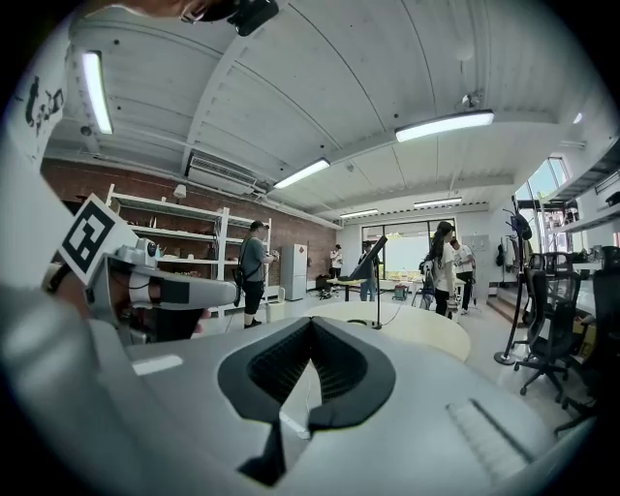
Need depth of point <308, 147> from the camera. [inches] about 73.9in
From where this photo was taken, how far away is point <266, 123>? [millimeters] about 1415mm
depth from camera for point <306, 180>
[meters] about 2.827m
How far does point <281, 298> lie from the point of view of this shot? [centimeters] about 208.2cm
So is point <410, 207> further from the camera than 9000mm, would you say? no
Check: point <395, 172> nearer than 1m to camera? no
